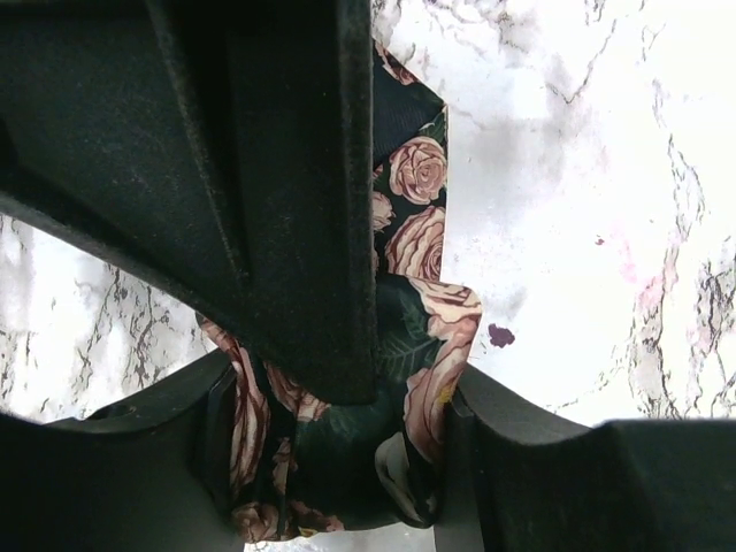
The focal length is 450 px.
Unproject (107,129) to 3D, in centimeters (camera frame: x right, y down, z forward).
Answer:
(-3.8, -2.2, 6.5)

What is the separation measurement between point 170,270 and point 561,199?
136 mm

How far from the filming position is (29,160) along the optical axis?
0.221ft

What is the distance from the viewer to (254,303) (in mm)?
79

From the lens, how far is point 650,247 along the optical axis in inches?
6.34

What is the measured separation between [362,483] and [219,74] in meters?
0.082

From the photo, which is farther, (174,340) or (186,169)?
(174,340)

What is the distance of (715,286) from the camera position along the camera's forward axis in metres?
0.161

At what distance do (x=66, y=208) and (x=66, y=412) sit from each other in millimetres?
111

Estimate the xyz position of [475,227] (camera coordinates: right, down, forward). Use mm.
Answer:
(37, -19, 159)

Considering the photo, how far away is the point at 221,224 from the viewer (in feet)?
0.229

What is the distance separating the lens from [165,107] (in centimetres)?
6.3

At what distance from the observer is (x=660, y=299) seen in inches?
6.29

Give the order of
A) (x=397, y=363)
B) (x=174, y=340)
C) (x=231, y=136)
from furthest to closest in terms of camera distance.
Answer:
(x=174, y=340) → (x=397, y=363) → (x=231, y=136)

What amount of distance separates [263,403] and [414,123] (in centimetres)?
10.6

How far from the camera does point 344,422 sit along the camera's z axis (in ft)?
0.312

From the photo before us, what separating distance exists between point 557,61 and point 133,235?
6.25 inches

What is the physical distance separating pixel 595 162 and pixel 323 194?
134 millimetres

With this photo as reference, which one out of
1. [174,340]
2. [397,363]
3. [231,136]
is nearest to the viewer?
[231,136]

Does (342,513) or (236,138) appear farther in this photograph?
(342,513)

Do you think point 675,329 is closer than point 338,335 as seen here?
No

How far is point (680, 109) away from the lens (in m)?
0.165

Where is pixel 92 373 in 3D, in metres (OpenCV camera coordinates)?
(-0.094, 0.031, 0.150)
